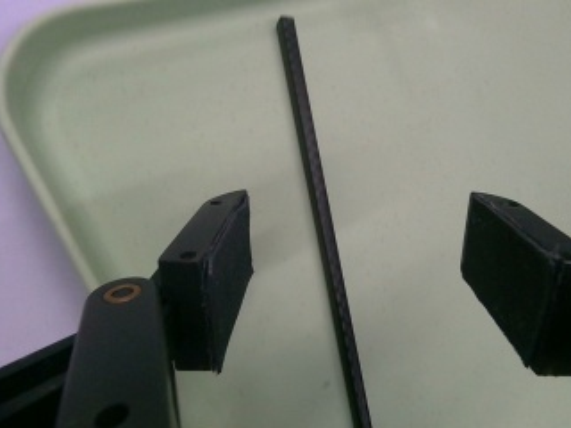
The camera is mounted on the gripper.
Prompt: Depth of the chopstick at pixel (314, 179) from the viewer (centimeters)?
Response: Approximately 14.5 centimeters.

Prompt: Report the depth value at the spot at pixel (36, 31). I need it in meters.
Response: Its depth is about 0.119 meters.

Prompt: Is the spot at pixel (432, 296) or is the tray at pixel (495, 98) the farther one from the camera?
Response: My answer is the tray at pixel (495, 98).

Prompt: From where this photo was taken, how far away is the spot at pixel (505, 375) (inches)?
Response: Around 6.0 inches.

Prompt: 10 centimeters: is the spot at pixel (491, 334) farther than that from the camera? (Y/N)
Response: Y.

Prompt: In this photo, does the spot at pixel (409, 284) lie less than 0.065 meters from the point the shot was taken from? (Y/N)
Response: N.

